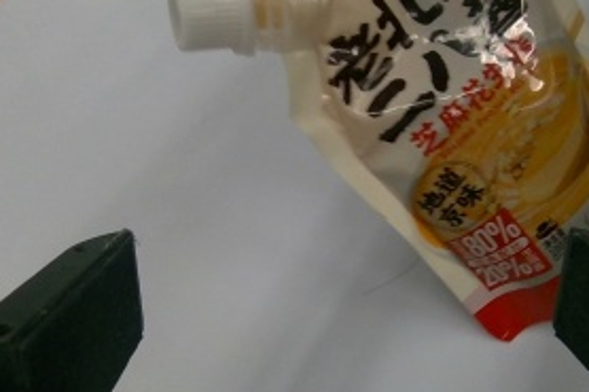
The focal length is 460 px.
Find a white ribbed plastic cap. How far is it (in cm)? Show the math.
Pixel: (210, 3)
Edges: (170, 13), (253, 13)
Span in the image = 253 - 170 = 83 px
Physical span ≈ 2.0 cm
Distance = focal length · physical span / span in the image = 460 · 2.0 / 83 = 11.1 cm
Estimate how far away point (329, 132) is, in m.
0.14
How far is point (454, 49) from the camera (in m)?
0.14
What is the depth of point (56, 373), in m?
0.07
